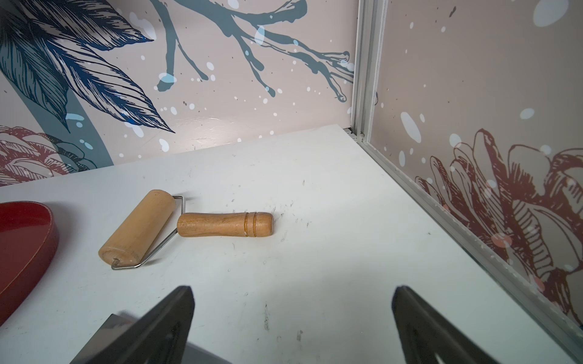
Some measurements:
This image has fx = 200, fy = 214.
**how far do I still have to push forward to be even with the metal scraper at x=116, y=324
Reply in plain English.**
The metal scraper at x=116, y=324: 5.3 cm.

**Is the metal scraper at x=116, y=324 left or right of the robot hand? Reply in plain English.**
Easy: left.

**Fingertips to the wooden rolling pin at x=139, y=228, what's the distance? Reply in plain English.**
Estimated at 24.5 cm.

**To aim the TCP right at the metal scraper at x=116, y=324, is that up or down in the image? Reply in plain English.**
It's down.

